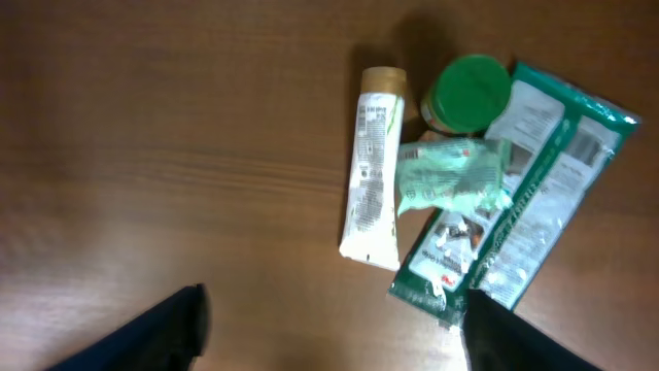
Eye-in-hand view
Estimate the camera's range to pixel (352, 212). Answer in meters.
0.382 m
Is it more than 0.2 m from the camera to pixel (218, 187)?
yes
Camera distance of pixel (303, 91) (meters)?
0.394 m
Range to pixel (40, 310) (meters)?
0.450 m
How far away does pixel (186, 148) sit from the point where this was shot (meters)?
0.412 m
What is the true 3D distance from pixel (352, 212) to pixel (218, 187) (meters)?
0.168 m
